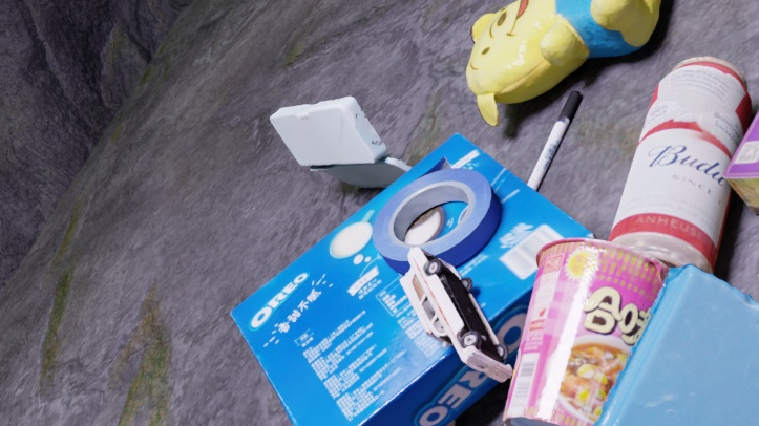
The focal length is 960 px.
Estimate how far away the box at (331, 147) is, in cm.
99.6
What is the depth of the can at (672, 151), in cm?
62.3
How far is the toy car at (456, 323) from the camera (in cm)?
61.1
